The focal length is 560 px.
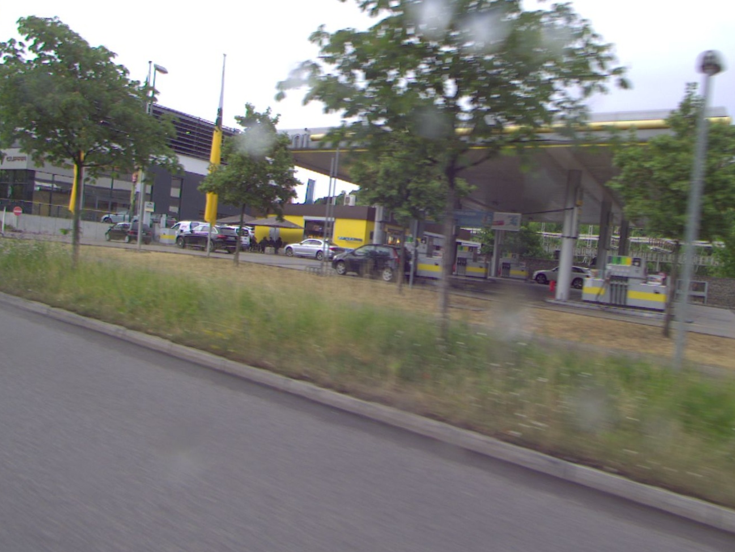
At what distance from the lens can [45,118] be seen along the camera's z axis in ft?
38.4

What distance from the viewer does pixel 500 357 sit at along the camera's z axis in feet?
21.6

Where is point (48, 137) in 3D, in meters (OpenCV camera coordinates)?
(-6.53, -2.75, 12.01)

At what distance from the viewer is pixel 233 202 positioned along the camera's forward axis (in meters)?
21.0

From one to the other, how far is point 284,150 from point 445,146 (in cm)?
1532

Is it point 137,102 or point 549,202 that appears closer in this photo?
point 137,102

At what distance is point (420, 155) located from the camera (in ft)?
22.4

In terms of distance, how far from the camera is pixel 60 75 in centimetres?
1205

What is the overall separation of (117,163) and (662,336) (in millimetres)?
12497

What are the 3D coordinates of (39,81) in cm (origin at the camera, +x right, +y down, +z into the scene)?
(-650, -373, 1165)

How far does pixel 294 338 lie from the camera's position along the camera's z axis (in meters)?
7.50

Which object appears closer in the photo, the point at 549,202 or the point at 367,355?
the point at 367,355

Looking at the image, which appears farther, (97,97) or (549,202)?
(549,202)

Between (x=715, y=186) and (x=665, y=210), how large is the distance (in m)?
1.20

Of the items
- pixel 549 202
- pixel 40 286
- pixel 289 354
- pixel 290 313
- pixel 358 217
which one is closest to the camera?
pixel 289 354

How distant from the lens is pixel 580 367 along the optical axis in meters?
6.25

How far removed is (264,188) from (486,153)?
15055mm

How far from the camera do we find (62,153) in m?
12.6

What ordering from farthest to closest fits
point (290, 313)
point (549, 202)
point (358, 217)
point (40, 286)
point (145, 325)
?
1. point (358, 217)
2. point (549, 202)
3. point (40, 286)
4. point (145, 325)
5. point (290, 313)

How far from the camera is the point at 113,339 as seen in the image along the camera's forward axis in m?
8.50

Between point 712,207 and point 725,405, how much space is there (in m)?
7.31

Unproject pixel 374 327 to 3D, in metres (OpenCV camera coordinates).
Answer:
(0.11, 0.70, 7.96)

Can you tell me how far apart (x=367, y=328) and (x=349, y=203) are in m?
41.1
